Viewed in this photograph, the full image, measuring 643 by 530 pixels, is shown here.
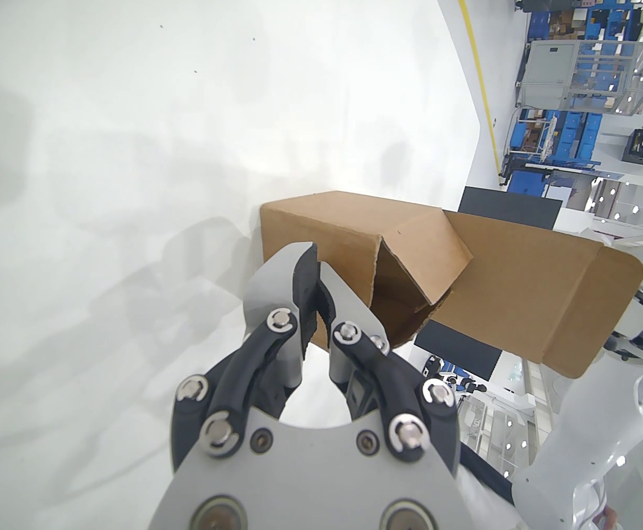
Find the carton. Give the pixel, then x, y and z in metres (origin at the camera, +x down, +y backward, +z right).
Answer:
(491, 285), at (0.015, -0.187, 0.127)

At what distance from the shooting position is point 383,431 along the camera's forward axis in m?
0.060

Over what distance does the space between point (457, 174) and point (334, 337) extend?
49.7 cm

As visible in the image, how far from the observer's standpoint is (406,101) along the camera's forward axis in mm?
249

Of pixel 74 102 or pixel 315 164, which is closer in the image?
pixel 74 102

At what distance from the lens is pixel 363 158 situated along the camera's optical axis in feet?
0.726

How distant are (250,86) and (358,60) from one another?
0.102 metres

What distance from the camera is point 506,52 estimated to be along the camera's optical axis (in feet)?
10.708

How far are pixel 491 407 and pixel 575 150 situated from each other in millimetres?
5749

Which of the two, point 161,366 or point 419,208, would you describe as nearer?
point 161,366

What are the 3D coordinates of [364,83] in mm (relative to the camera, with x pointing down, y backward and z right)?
(-141, -191, 33)

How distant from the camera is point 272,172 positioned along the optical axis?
15.0 centimetres

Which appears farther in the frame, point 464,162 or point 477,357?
point 477,357

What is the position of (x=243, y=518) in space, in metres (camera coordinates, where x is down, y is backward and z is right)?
(0.050, -0.046, -0.015)

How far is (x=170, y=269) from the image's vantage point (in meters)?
0.118

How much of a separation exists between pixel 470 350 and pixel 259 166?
118.8 cm

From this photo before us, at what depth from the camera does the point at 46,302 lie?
8.4 cm

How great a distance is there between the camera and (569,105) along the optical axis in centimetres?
448.5
